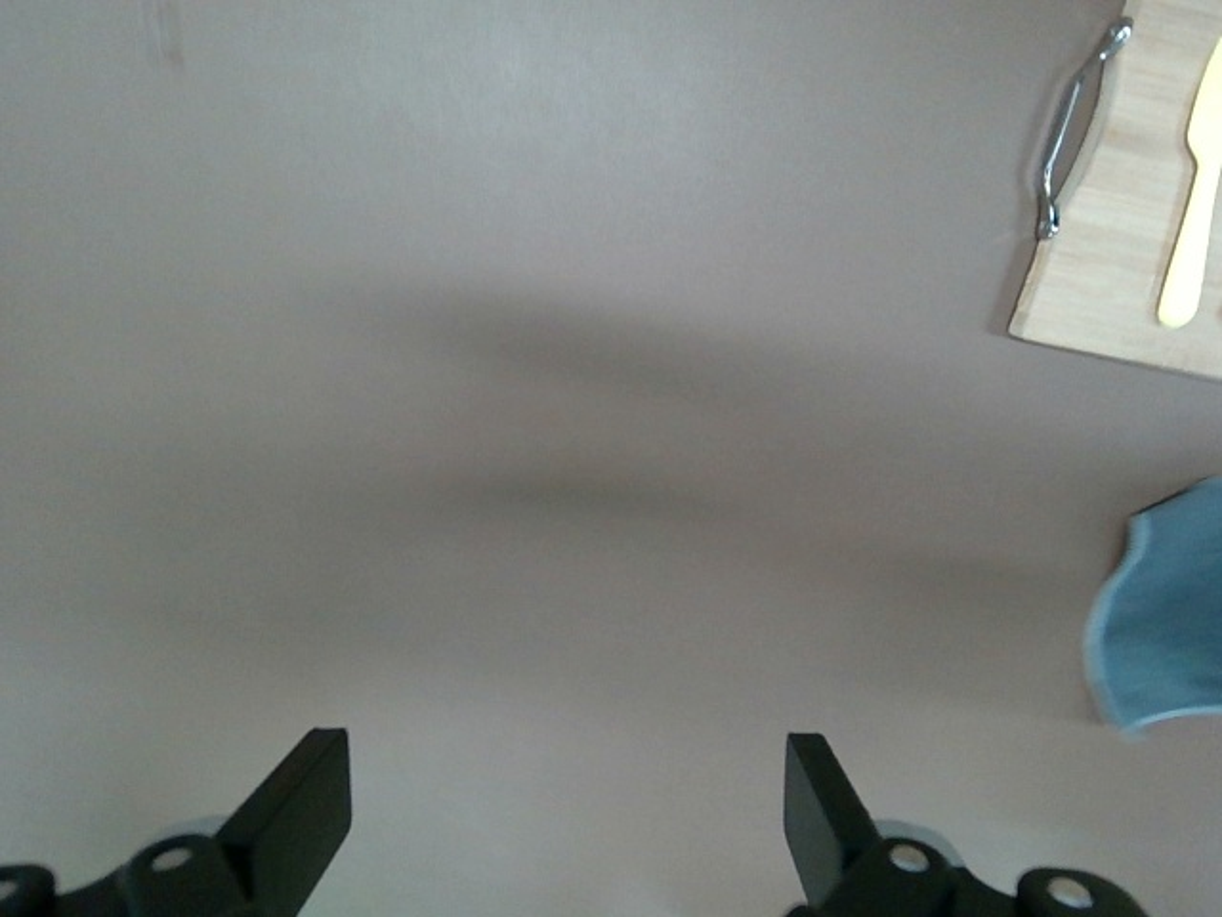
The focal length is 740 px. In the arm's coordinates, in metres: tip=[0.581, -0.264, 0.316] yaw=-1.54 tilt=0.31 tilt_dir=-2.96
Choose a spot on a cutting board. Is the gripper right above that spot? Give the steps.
Cutting board: at (1089, 297)
Where the gripper would land: (572, 372)
Offset right in the image ≈ 0.319 m
Offset up in the image ≈ 0.037 m
Image right, in the arm's axes = (cos(yaw), sin(yaw)) = (cos(-1.54), sin(-1.54)) = (0.031, -1.000)
Image up, in the arm's axes = (-sin(yaw), cos(yaw)) = (1.000, 0.031)
Move = offset right · image right + offset up · image up = 0.319 · (0.031, -1.000) + 0.037 · (1.000, 0.031) = (0.047, -0.318) m
Target = tip + move = (0.581, -0.264) + (0.047, -0.318) = (0.628, -0.582) m
Distance to move = √(0.047² + (-0.318)²) = 0.321 m
Lined up (within 0.02 m)? 0.321 ≥ 0.02, so no
